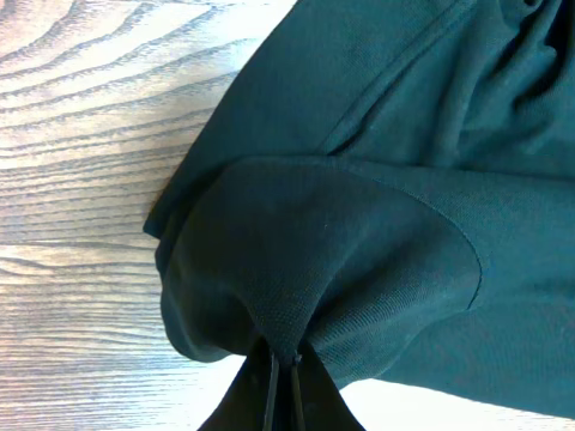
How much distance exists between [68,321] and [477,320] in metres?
0.241

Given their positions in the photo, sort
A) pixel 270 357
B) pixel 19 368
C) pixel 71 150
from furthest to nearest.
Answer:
pixel 19 368 > pixel 71 150 > pixel 270 357

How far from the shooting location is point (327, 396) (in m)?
0.064

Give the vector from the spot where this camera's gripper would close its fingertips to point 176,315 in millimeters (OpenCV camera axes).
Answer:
(-60, 21, 119)

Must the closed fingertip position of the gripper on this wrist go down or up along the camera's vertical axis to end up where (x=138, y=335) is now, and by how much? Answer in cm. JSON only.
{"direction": "down", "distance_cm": 3.6}

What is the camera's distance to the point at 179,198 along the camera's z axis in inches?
8.26

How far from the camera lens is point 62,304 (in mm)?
217

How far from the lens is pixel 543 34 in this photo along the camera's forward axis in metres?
0.201

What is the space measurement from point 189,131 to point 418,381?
0.672 ft

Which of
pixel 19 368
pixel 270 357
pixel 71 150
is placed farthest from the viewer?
pixel 19 368

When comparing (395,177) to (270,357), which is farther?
(395,177)

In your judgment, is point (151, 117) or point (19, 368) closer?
point (151, 117)

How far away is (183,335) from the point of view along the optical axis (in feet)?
0.713

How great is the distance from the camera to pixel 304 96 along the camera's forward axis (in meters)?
0.206

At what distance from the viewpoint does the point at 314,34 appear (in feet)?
0.652

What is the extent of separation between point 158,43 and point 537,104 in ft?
0.658

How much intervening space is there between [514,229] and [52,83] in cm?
25.5

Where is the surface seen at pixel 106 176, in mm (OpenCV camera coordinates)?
(-95, -20, 204)

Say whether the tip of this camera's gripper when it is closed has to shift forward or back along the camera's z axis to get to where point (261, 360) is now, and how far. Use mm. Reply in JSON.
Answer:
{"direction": "back", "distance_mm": 18}

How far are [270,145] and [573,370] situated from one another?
0.773 ft

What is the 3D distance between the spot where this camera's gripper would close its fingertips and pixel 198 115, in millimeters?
144

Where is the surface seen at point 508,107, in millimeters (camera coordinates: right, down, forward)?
(121, -59, 212)

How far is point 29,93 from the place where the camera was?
0.191m

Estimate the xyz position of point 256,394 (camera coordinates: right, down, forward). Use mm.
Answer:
(-5, 30, 65)

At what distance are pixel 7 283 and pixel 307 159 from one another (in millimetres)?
177

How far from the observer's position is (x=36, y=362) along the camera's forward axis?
223 millimetres
